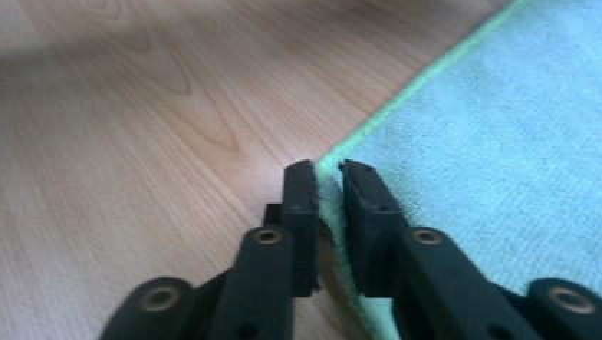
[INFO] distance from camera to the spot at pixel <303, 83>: 14.8 centimetres
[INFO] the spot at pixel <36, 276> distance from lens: 10.2 centimetres
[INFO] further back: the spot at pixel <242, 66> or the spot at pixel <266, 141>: the spot at pixel <242, 66>
